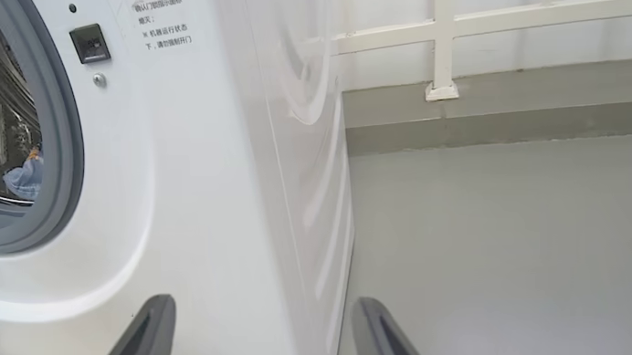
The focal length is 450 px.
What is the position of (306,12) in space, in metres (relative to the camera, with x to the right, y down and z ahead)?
(-0.011, -0.154, 0.443)

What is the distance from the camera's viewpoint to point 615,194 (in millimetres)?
789

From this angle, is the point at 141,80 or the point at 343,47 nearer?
the point at 141,80

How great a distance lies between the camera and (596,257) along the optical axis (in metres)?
0.67

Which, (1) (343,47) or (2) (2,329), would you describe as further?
(1) (343,47)

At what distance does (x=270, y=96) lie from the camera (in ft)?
1.05

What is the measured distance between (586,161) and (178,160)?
0.83 meters

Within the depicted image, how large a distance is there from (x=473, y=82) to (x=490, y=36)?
100mm

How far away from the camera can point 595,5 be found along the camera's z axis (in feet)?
3.10

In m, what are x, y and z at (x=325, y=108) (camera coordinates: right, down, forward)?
(0.009, -0.077, 0.526)

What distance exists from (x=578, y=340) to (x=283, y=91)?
1.512 feet

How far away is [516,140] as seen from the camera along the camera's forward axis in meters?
0.96

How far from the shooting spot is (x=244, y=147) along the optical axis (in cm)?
27.6

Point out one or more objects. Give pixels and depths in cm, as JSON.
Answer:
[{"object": "low kerb", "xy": [506, 100], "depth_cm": 98.5}]

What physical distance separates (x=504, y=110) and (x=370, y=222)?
358mm

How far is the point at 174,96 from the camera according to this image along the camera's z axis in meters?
0.26

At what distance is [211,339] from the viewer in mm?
376
